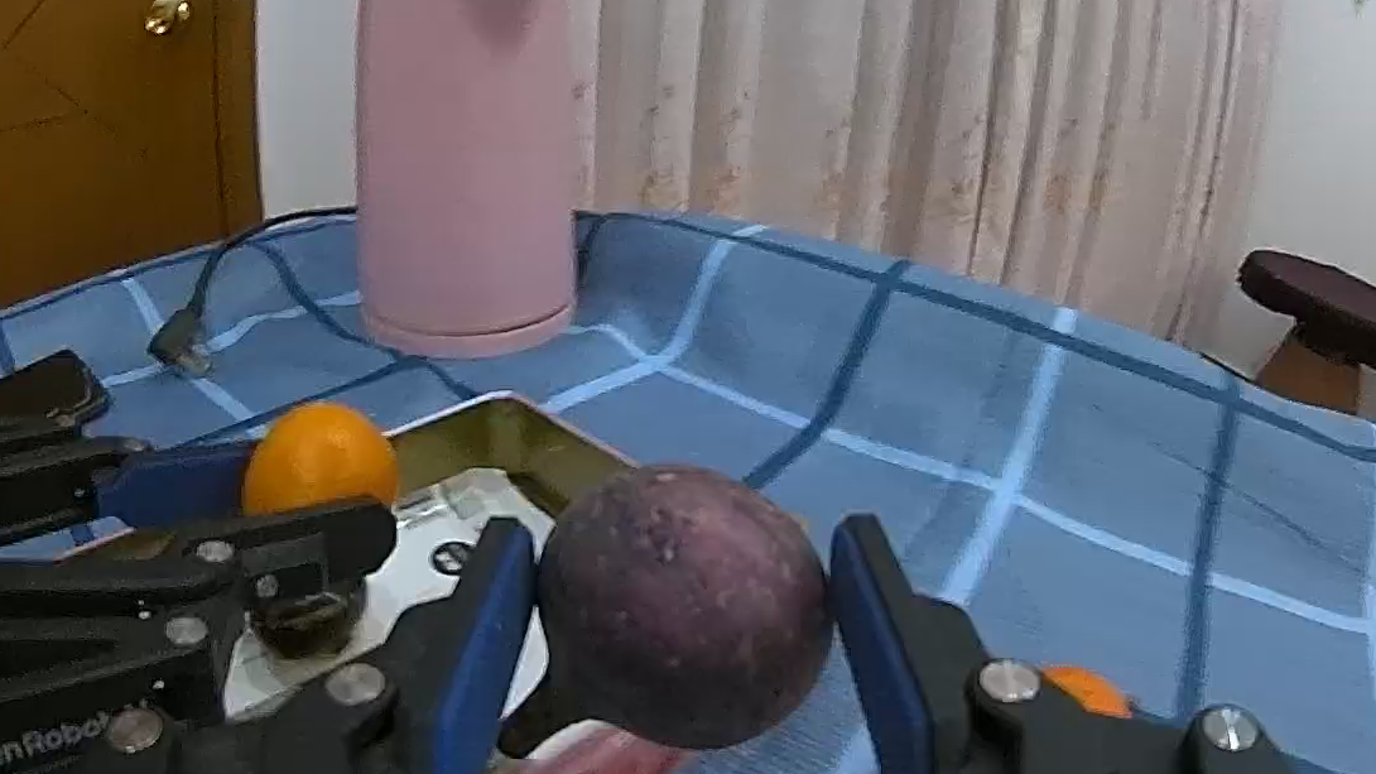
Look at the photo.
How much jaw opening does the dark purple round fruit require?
4.3 centimetres
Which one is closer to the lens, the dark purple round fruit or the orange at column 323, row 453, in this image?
The dark purple round fruit
